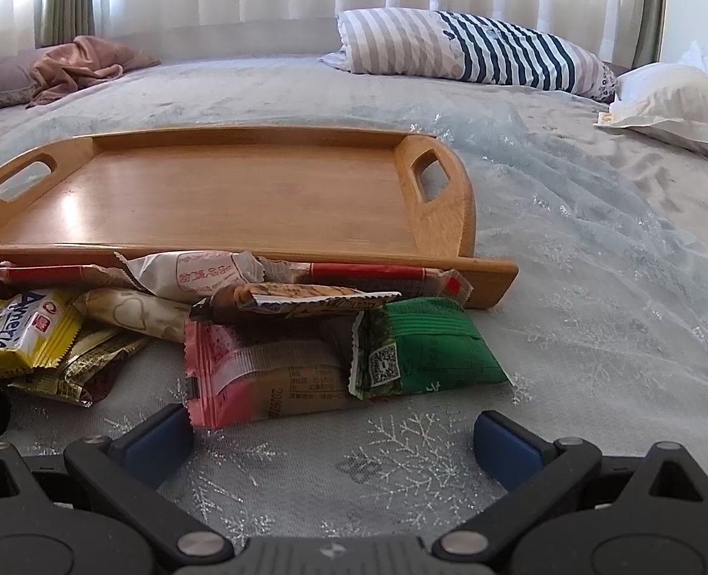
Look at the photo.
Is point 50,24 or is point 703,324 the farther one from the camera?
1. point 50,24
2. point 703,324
1
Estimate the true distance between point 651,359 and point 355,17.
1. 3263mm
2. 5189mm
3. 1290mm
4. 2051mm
3
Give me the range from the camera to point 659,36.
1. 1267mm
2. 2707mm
1
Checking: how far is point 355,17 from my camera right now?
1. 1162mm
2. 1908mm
1
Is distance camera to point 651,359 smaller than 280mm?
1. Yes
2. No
1
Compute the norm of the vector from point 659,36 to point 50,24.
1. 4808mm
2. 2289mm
2
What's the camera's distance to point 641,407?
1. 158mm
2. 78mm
1
